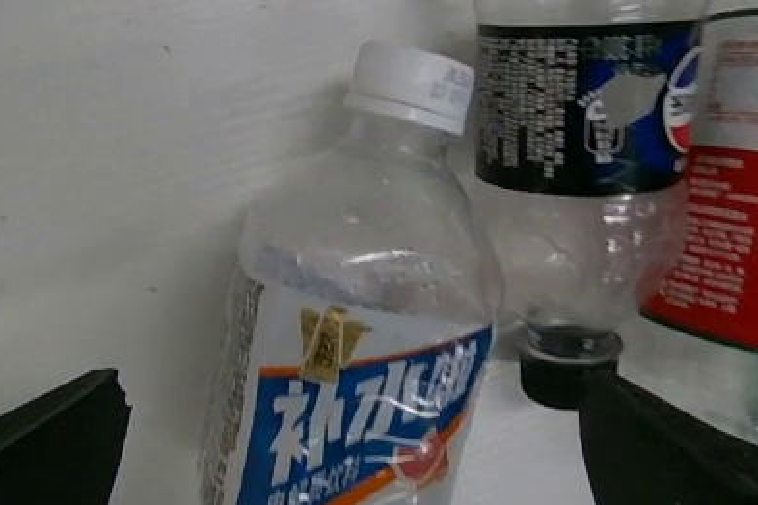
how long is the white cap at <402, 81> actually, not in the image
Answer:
28mm
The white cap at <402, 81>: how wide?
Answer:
16mm
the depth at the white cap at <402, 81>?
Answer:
175mm
